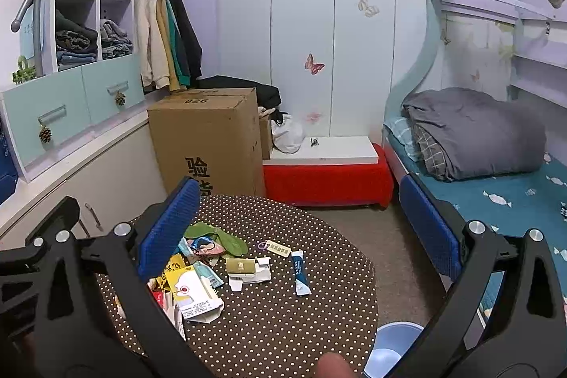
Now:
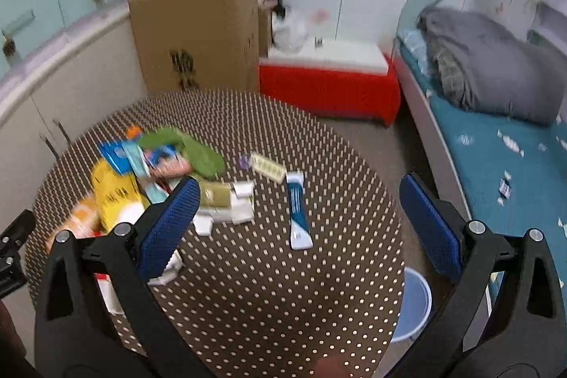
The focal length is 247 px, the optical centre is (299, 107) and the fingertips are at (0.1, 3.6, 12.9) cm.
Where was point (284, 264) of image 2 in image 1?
[292, 306]
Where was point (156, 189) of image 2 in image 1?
[200, 264]
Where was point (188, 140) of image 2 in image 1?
[219, 232]
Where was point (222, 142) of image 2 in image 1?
[243, 233]
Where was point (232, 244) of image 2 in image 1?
[257, 296]
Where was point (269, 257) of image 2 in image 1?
[282, 302]
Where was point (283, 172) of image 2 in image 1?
[288, 251]
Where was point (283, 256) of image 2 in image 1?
[291, 301]
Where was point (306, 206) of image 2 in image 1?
[306, 271]
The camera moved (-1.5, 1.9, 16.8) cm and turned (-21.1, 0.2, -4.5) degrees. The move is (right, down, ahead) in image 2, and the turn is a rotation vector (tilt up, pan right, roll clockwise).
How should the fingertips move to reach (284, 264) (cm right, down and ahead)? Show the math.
Match in image 1: (292, 306)
Lens distortion: too large to triangulate
Depth ≈ 22.8 cm
Right of the camera ≈ -1.7 cm
Down from the camera ≈ 17.0 cm
From the fingertips = (right, down, depth) − fingertips = (-1.7, 17.0, 22.8) − (0.1, 3.6, 12.9) = (-1.8, 13.4, 9.9) cm
Is that point where the fingertips would close? no
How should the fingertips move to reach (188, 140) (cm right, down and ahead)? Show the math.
Match in image 1: (219, 232)
Lens distortion: too large to triangulate
Depth ≈ 31.8 cm
Right of the camera ≈ -15.6 cm
Down from the camera ≈ 4.6 cm
From the fingertips = (right, down, depth) − fingertips = (-15.6, 4.6, 31.8) − (0.1, 3.6, 12.9) = (-15.7, 1.0, 18.9) cm
Is that point where the fingertips would close? no
